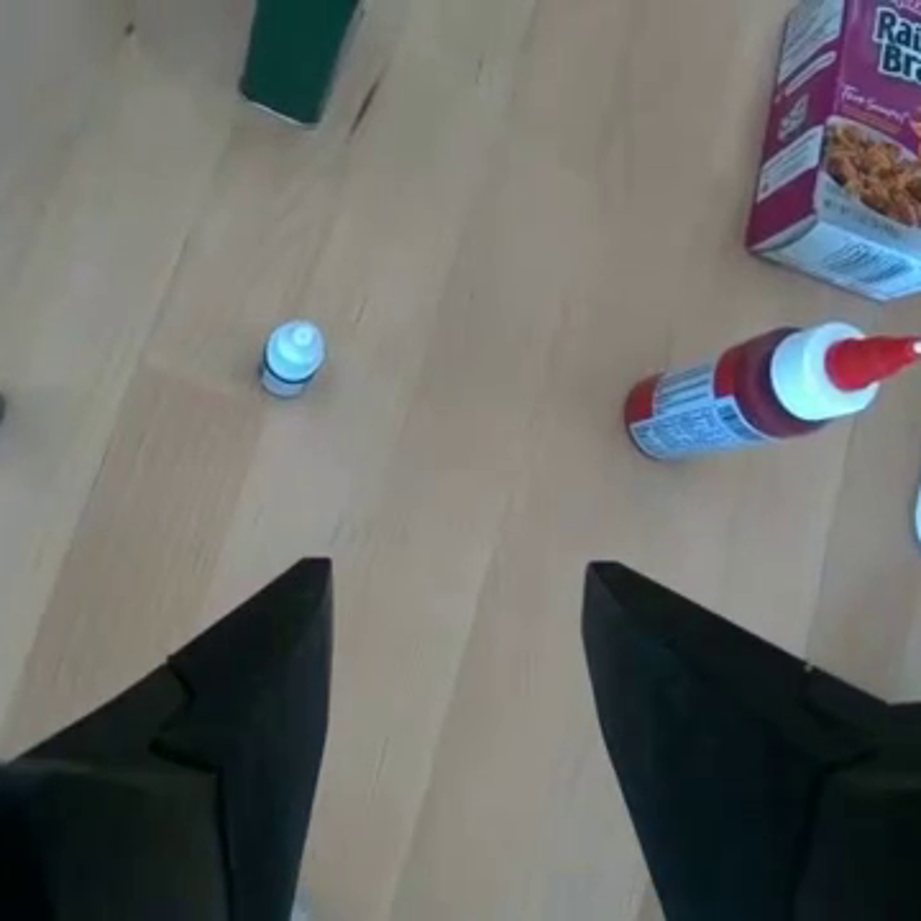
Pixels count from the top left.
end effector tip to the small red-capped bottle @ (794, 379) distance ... 18 centimetres.
